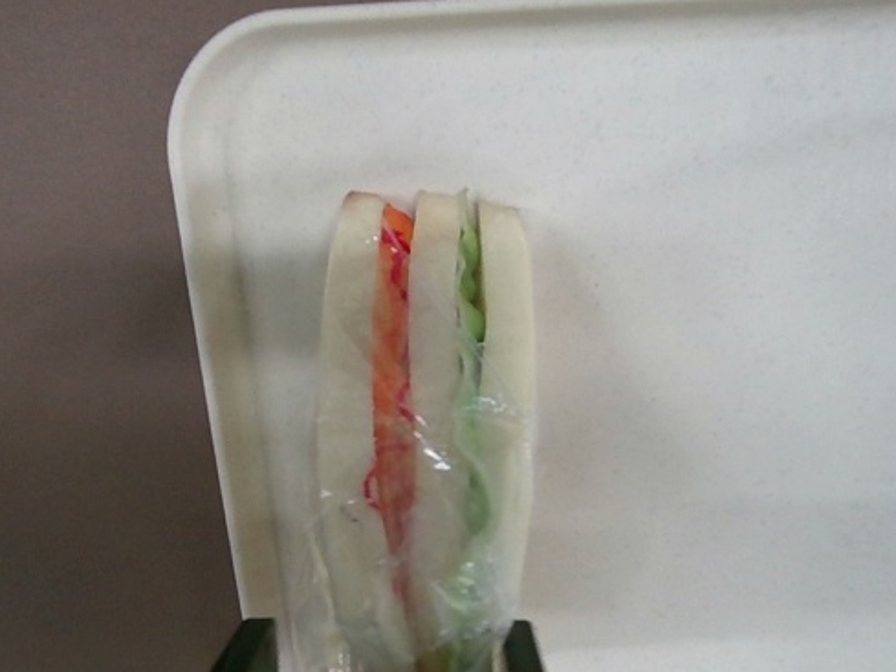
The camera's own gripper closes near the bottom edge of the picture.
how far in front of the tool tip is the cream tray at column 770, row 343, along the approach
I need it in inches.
1.6 inches more.
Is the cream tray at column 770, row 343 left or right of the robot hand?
Right for the cream tray at column 770, row 343.
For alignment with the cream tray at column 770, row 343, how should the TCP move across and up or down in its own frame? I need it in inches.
You'd move 4.0 inches right and 2.7 inches up.
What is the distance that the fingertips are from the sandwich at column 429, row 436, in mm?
57 millimeters, roughly.
